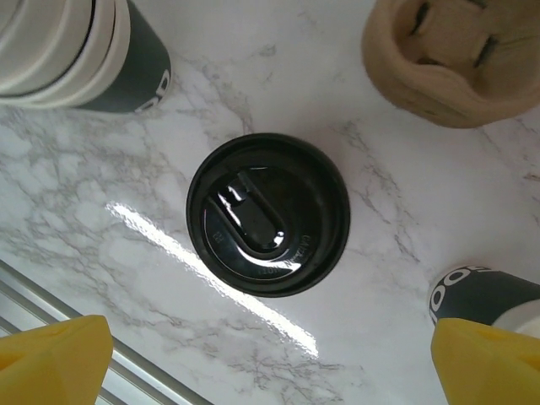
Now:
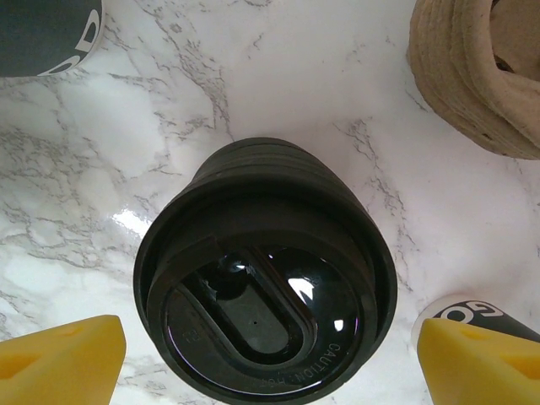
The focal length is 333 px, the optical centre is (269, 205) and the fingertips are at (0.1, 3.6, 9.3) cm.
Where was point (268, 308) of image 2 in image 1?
[262, 211]
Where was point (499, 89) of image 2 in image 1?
[408, 72]
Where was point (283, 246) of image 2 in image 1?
[265, 166]
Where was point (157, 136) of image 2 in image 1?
[206, 147]
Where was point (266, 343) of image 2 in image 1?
[262, 237]
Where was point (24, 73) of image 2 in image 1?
[127, 109]
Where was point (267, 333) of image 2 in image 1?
[262, 229]
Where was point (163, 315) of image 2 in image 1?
[201, 219]
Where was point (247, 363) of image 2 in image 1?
[252, 252]
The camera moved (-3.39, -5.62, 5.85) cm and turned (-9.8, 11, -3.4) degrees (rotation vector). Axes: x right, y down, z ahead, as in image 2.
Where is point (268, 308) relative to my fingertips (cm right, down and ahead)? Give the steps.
Same point in image 1: (262, 211)
Lens distortion: small
With the camera's turn undone = (262, 211) rotated by (9.8, -11, 3.4) degrees = (198, 151)
Parallax in y = 151 − 308 = -157 px
Pixels from centre = 151 − 205 = -54 px
Depth = (focal length × move down − pixels from centre × move ahead) ÷ parallax = (333 × (-5.62) − (-54) × 5.85) ÷ (-157) = (-1871.46 − (-315.9)) ÷ (-157) = -1555.56 ÷ (-157) = 9.9 cm
Right of the camera = (x − centre x) × depth ÷ focal length = (268 − 269) × 9.9 ÷ 333 = 0.0 cm
Down from the camera = (y − centre y) × depth ÷ focal length = (308 − 205) × 9.9 ÷ 333 = 3.1 cm
Offset = (right, down, depth) − fingertips = (0.0, 3.1, 9.9) − (0.1, 3.6, 9.3) = (-0.1, -0.5, 0.6) cm
Between the fingers? maybe
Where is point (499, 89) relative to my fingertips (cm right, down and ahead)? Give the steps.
Same point in image 1: (408, 72)
Lens distortion: small
With the camera's turn undone = (408, 72) rotated by (9.8, -11, 3.4) degrees = (355, 19)
Parallax in x = 355 − 499 = -144 px
Pixels from centre = 355 − 269 = 86 px
Depth = (focal length × move right − pixels from centre × move ahead) ÷ parallax = (333 × (-3.39) − 86 × 5.85) ÷ (-144) = (-1128.87 − 503.1) ÷ (-144) = -1631.97 ÷ (-144) = 11.3 cm
Right of the camera = (x − centre x) × depth ÷ focal length = (499 − 269) × 11.3 ÷ 333 = 7.8 cm
Down from the camera = (y − centre y) × depth ÷ focal length = (89 − 205) × 11.3 ÷ 333 = -3.9 cm
Offset = (right, down, depth) − fingertips = (7.8, -3.9, 11.3) − (0.1, 3.6, 9.3) = (7.7, -7.5, 2.0) cm
Between the fingers? no
